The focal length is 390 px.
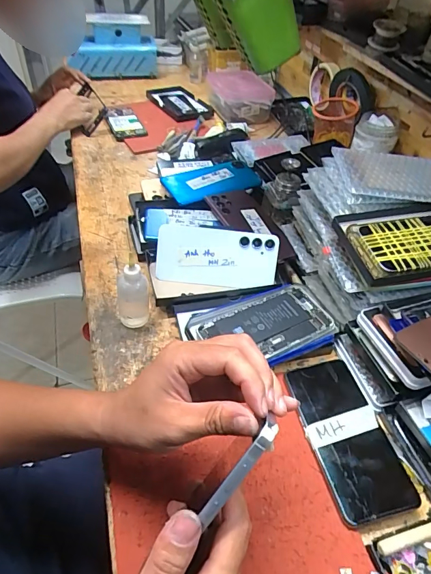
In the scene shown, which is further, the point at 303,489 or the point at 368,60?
the point at 368,60

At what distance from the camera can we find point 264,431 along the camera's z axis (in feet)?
0.816

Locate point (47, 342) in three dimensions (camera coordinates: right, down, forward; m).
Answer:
(-0.537, 0.178, 1.260)

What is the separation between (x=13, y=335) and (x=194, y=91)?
0.912 m

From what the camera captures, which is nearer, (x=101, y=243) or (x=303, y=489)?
(x=303, y=489)

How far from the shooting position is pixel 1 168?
24.26 inches

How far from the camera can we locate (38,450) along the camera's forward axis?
33.9cm

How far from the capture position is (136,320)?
48.6cm

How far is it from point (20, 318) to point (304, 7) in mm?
1135

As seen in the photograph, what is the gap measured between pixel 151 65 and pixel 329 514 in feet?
3.480

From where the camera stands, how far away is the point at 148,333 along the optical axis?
48.4 centimetres

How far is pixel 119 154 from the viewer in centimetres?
78.3

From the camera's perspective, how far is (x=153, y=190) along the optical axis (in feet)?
2.110

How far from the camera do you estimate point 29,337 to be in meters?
1.258

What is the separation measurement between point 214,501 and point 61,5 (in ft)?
2.974

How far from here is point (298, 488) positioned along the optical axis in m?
0.366

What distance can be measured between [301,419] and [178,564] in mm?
210

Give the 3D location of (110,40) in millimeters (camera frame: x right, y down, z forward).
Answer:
(-263, -616, 984)

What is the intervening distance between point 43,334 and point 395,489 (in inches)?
45.33

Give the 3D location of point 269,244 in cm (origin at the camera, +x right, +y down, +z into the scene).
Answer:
(7.0, -5.6, 51.8)

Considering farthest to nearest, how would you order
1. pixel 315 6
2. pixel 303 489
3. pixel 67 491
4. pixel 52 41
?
1. pixel 52 41
2. pixel 315 6
3. pixel 67 491
4. pixel 303 489

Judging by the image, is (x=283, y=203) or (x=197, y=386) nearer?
(x=197, y=386)

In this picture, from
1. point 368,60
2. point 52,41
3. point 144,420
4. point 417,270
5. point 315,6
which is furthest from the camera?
point 52,41
